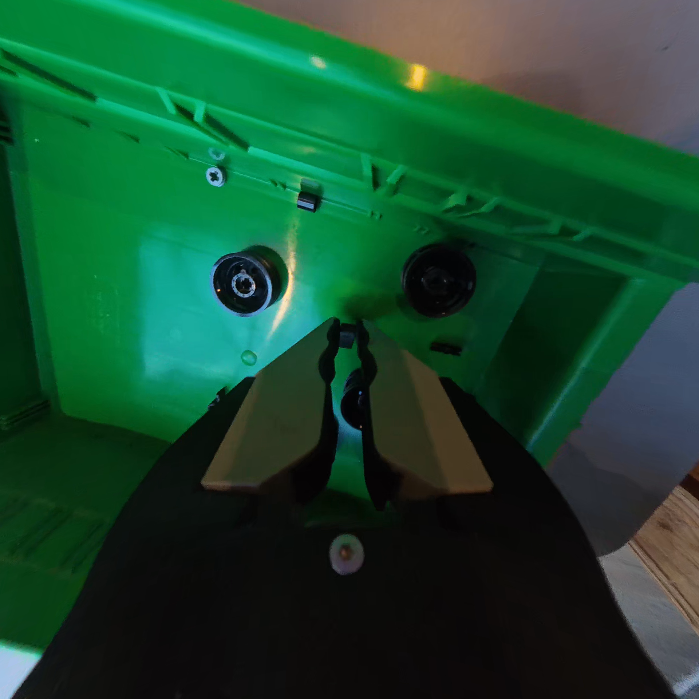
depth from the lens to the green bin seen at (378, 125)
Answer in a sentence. The estimated depth of the green bin seen at (378, 125) from the camera is 50 mm.
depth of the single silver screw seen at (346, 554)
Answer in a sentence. The estimated depth of the single silver screw seen at (346, 554) from the camera is 52 mm.
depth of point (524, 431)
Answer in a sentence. The estimated depth of point (524, 431) from the camera is 125 mm.
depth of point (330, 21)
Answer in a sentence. The estimated depth of point (330, 21) from the camera is 116 mm.
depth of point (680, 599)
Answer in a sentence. The estimated depth of point (680, 599) from the camera is 449 mm.
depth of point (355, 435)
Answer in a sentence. The estimated depth of point (355, 435) from the camera is 188 mm.
